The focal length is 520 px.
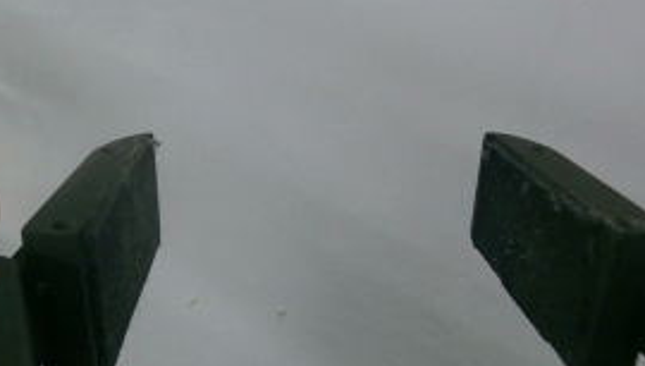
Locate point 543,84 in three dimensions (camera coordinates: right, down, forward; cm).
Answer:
(7.6, -3.4, 18.5)

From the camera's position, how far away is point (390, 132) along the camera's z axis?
0.18m

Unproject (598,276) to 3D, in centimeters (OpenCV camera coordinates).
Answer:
(3.6, 1.2, 7.3)

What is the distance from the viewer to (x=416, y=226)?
16.2 cm

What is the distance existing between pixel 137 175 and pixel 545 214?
6.6cm

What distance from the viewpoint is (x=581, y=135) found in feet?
0.57

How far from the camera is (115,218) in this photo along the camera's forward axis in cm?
7.5

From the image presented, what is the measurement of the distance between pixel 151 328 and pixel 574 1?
192mm

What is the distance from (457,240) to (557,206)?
0.08 m

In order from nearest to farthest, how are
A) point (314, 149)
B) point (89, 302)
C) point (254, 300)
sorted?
point (89, 302) → point (254, 300) → point (314, 149)

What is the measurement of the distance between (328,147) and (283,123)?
1.9cm

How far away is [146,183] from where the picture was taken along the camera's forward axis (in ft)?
0.31

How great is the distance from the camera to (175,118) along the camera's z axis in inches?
7.32

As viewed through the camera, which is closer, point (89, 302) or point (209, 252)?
point (89, 302)

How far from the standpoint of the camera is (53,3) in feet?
0.72

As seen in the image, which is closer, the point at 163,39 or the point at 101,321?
the point at 101,321

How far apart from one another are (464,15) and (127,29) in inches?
5.41

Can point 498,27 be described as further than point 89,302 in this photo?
Yes

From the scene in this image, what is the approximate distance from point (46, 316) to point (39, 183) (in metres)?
0.13

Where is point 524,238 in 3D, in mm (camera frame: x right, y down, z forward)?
(33, 9, 89)

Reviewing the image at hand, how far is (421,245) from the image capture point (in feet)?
0.52

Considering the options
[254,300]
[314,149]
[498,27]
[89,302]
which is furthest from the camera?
[498,27]

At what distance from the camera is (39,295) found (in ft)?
0.22
